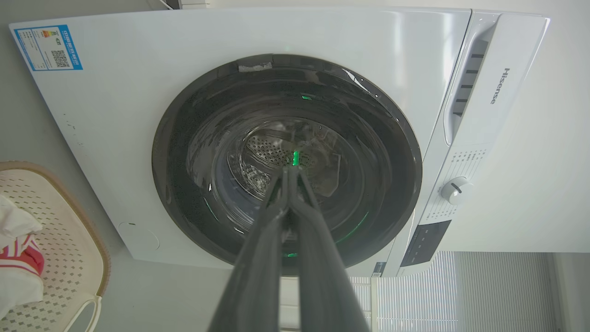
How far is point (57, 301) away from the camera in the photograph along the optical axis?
0.380 meters

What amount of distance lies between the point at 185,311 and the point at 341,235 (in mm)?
876

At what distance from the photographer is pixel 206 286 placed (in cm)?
109.4

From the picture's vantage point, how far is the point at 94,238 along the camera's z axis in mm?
391

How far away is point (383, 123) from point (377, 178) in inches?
4.56

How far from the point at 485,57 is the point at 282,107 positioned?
319 mm

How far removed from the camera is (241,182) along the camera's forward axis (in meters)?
0.515

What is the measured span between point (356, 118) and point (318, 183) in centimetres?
18.6

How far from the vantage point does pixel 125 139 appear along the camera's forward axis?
0.440m

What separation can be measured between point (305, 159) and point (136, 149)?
0.343 m

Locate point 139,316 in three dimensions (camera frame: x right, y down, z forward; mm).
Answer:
(-489, 499, 684)

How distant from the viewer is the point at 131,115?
0.415 metres

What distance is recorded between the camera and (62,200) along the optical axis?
1.143ft

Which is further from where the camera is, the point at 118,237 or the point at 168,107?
the point at 118,237

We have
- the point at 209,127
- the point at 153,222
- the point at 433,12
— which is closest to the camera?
the point at 433,12

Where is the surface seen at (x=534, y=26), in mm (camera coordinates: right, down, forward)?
(353, -196, 308)

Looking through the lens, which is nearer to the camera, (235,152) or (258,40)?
(258,40)

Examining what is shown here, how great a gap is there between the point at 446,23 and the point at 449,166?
0.259m

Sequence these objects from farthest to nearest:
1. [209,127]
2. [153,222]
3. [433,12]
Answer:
[153,222], [209,127], [433,12]

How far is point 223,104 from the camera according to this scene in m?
0.366

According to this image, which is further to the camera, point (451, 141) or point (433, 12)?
point (451, 141)

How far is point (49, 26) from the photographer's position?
0.350 meters

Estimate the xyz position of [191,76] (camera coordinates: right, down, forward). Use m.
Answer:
(-0.169, -0.136, 0.368)
